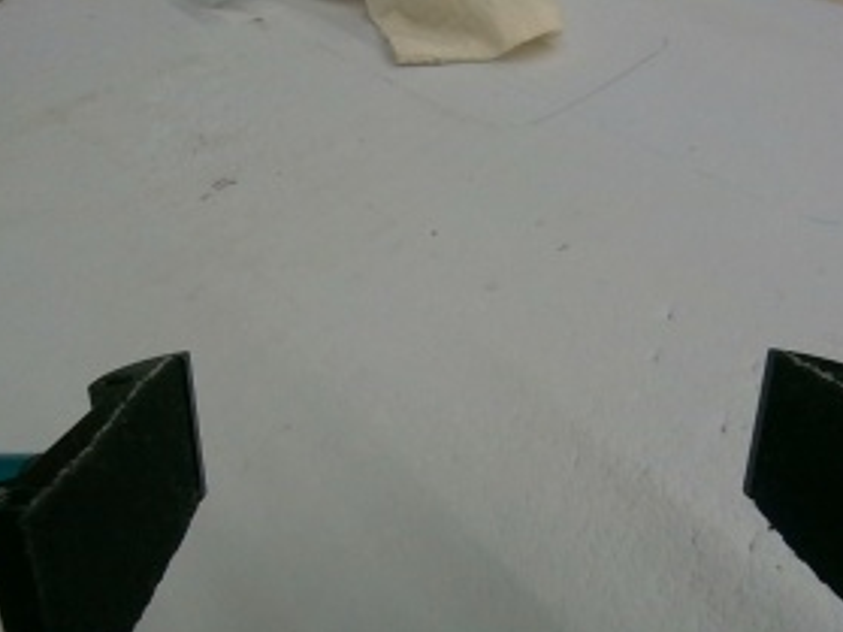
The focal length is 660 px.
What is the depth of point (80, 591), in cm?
6.7
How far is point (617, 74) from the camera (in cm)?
30.5
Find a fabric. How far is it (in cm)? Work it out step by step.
Position in the image: (439, 28)
Edges: (379, 30), (560, 30)
Apparent size = 560 − 379 = 181 px
True size ≈ 8.9 cm
Depth = focal length × true size / apparent size = 660 × 8.9 / 181 = 32.5 cm
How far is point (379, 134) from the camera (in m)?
0.268
